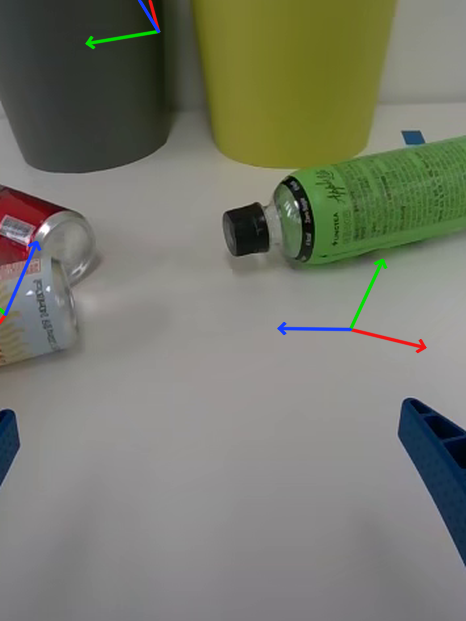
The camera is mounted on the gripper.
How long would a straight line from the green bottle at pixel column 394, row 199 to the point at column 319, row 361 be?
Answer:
approx. 4.5 in
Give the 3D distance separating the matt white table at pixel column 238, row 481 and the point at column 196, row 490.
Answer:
approx. 0.7 in
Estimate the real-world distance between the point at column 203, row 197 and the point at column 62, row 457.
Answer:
approx. 10.2 in
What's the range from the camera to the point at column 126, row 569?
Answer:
approx. 8.0 in
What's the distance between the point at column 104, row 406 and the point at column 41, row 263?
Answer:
approx. 3.3 in
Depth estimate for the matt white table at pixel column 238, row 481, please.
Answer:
approx. 9.0 in
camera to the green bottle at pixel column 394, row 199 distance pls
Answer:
approx. 12.4 in
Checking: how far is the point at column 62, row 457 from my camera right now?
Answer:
approx. 9.5 in
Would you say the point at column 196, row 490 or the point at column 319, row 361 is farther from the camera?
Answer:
the point at column 319, row 361
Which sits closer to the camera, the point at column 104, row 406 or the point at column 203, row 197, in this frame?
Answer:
the point at column 104, row 406
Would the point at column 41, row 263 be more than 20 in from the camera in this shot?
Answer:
no
